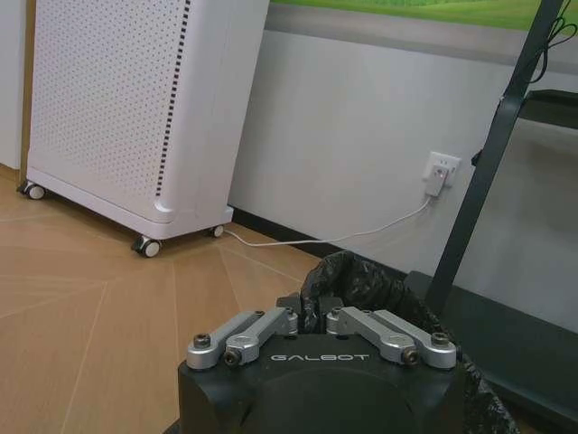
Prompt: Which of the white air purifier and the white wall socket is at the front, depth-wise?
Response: The white air purifier

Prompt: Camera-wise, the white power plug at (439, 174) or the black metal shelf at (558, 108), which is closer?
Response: The black metal shelf

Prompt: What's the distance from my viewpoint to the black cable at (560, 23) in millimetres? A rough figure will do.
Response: 858 millimetres

